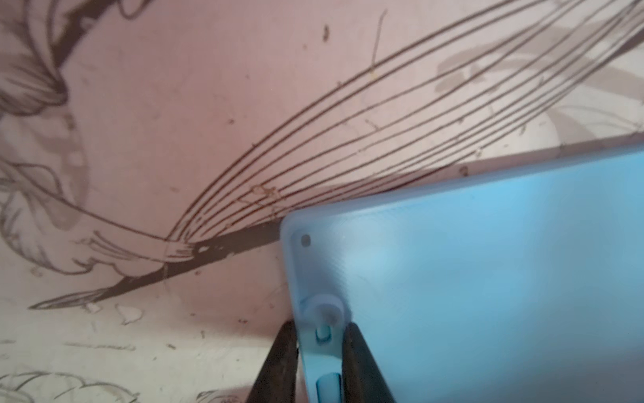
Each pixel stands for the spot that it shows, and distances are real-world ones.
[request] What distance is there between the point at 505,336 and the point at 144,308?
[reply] 133 millimeters
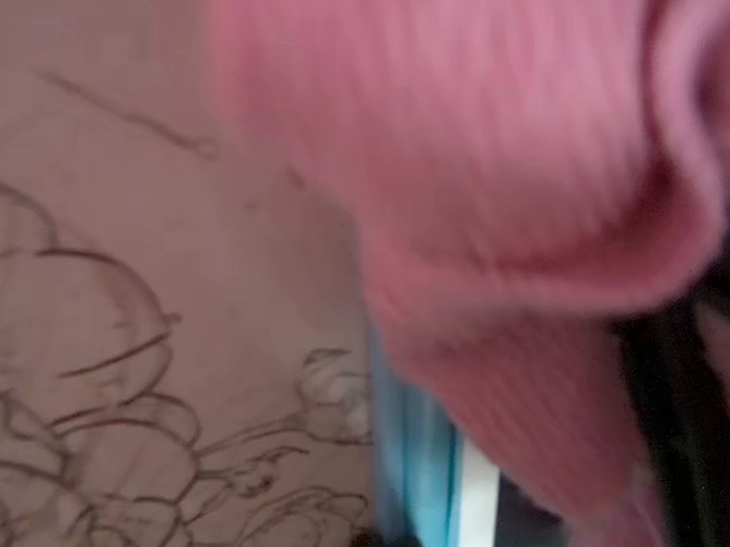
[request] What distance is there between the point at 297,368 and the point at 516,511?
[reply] 56 millimeters
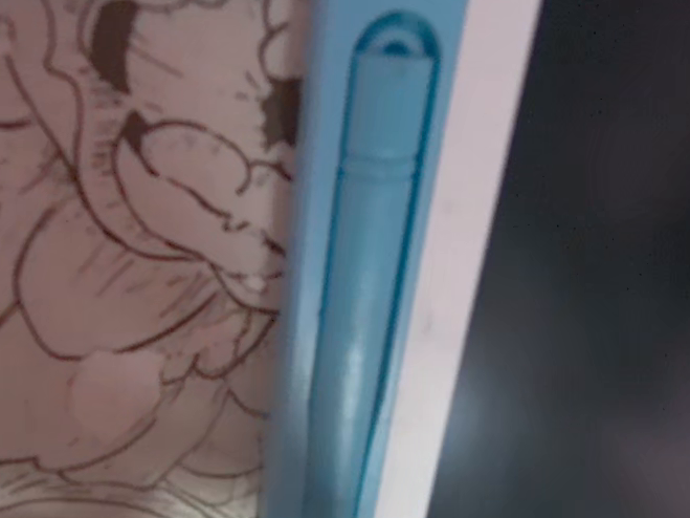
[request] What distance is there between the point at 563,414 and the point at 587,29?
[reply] 52 millimeters
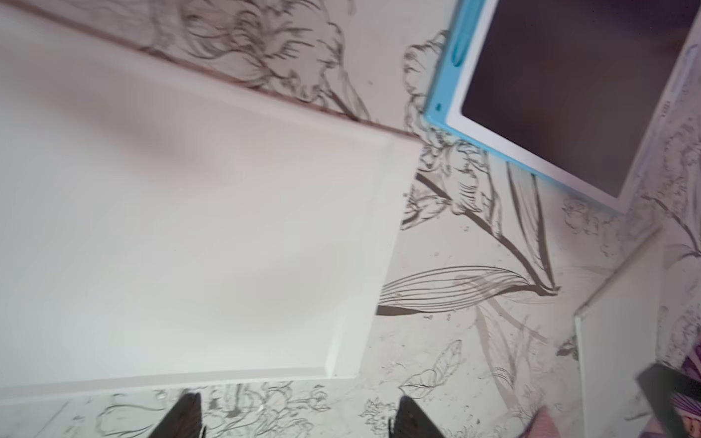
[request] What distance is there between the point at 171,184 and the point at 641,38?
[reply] 364 millimeters
